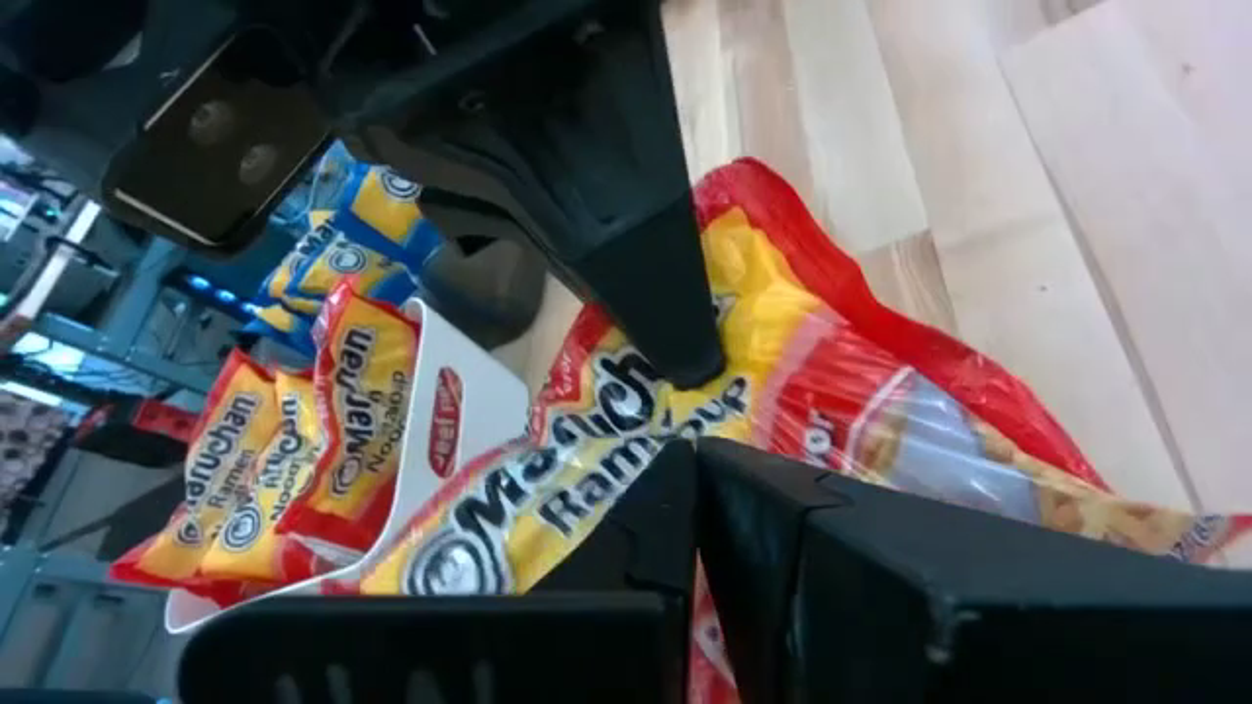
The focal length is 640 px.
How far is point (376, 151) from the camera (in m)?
0.128
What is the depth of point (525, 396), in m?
0.367
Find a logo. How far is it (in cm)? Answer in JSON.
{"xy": [454, 568], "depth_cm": 11.6}
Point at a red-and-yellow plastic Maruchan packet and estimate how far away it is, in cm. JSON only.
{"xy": [366, 335], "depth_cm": 30.0}
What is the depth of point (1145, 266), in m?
0.202
